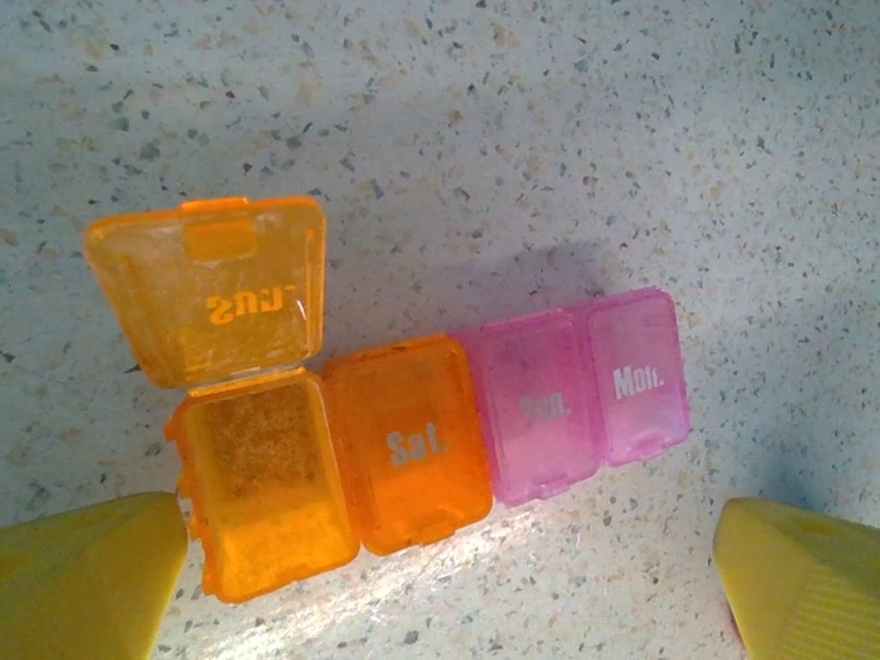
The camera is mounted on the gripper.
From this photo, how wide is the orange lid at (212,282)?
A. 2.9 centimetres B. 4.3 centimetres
A.
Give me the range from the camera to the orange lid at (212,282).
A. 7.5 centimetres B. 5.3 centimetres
A.
